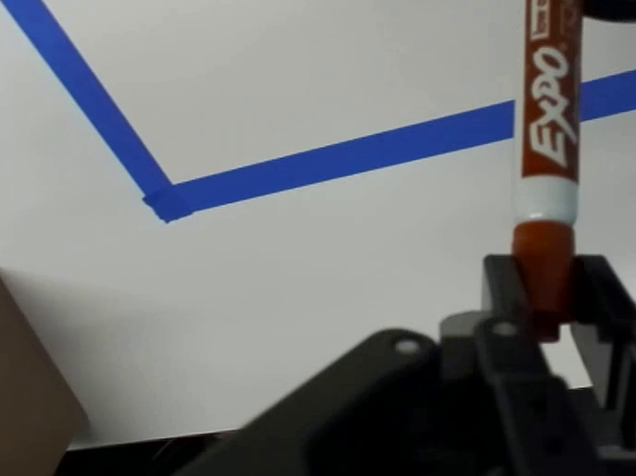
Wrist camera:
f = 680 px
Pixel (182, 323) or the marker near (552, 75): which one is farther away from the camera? pixel (182, 323)
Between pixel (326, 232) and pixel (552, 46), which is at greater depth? pixel (326, 232)
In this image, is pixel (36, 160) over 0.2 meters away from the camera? yes
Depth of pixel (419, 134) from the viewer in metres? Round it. 0.39 meters
